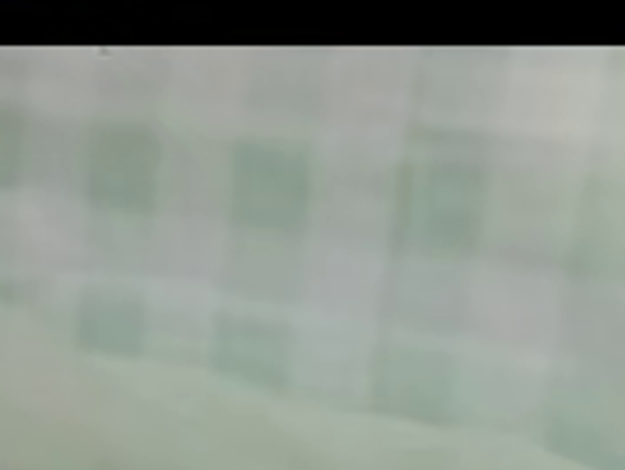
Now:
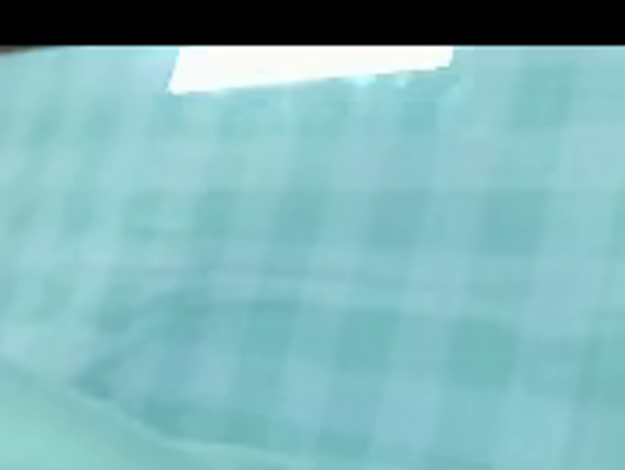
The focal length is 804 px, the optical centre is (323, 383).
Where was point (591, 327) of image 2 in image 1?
[401, 175]
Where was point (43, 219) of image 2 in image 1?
out of view
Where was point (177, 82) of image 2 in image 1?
out of view
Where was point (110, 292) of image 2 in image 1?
out of view
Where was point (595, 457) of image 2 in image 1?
[414, 330]
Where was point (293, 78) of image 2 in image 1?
out of view
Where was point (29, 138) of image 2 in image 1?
out of view
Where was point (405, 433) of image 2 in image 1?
[196, 312]
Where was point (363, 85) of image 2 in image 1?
out of view
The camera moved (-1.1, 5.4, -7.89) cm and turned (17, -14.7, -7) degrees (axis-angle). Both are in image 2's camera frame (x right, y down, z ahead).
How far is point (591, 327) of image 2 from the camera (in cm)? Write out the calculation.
Match in image 1: (401, 175)
Lens distortion: small
Without the rotation = (401, 175) rotated by (-17, 14.7, 7) degrees = (626, 438)
Disparity in y = 438 - 327 = 111 px
Pixels from centre = 438 - 383 = 55 px
Depth = (focal length * move down - pixels from centre * move ahead) / disparity = (804 * 5.4 - 55 * (-7.89)) / 111 = (4341.6 - (-433.95)) / 111 = 4775.55 / 111 = 43.0 cm
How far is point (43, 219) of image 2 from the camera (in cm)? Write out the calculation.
Match in image 1: out of view, so can't triangulate
Estimated depth ≈ 70.1 cm
